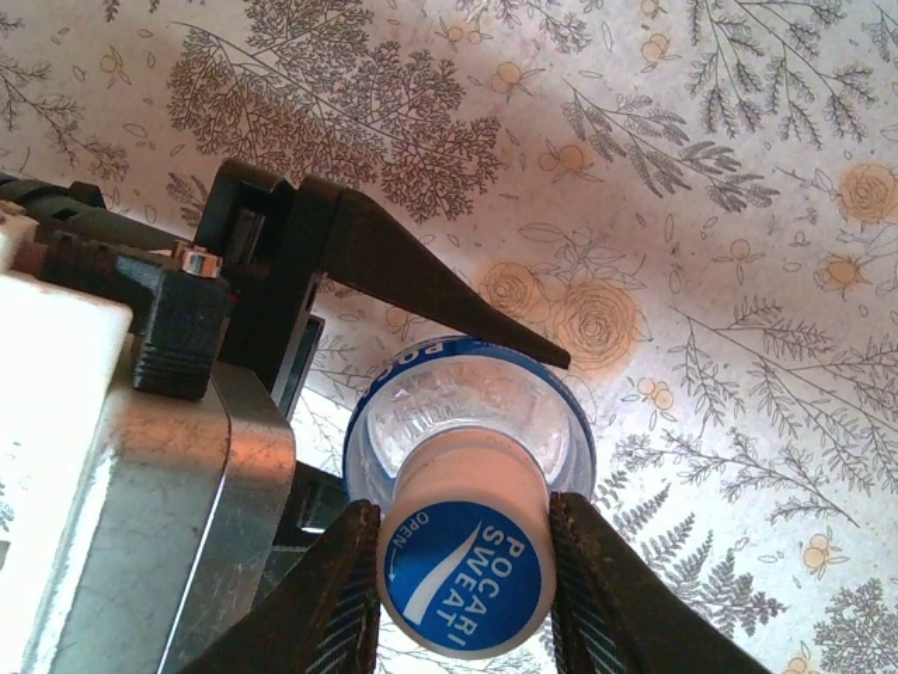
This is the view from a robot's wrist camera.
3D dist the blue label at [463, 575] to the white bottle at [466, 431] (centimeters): 3
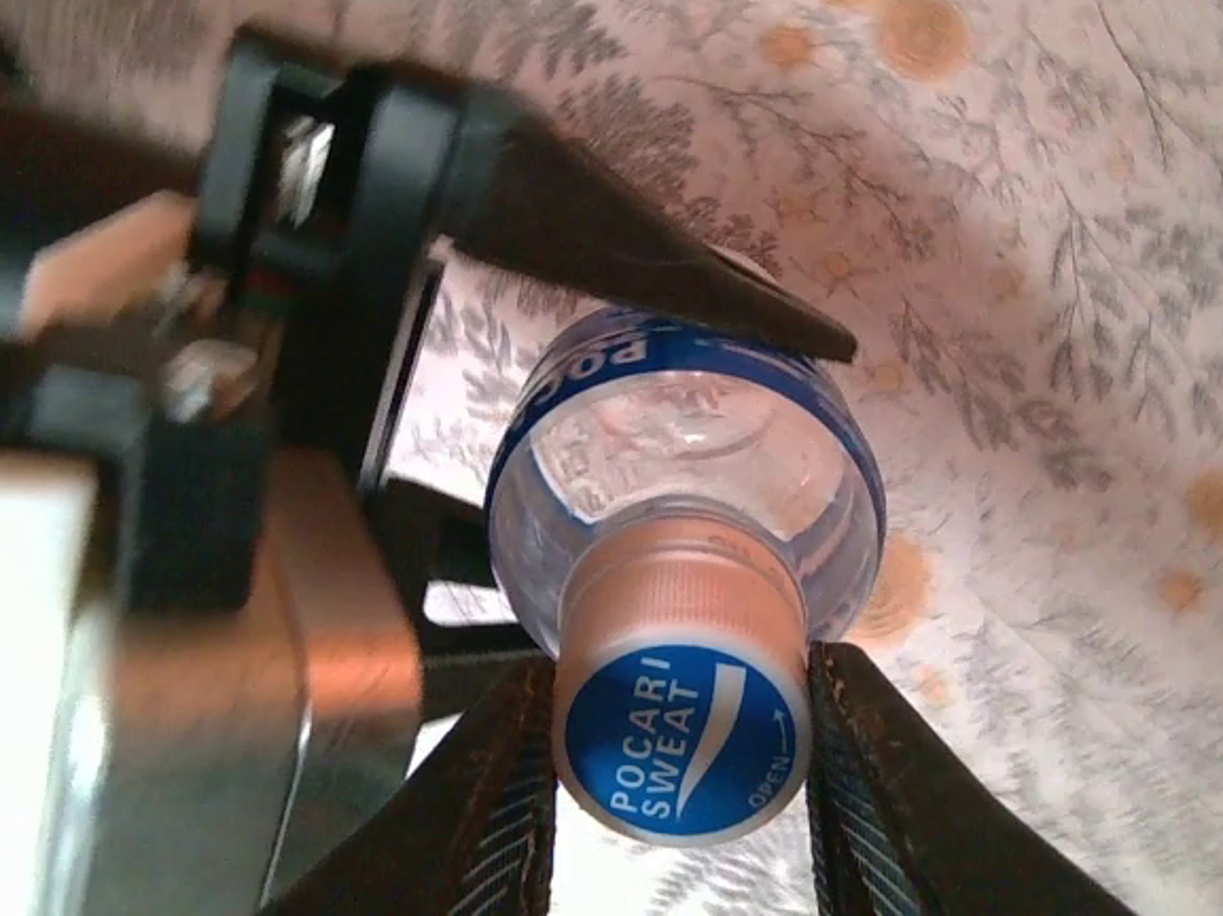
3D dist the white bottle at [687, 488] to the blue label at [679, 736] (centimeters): 4
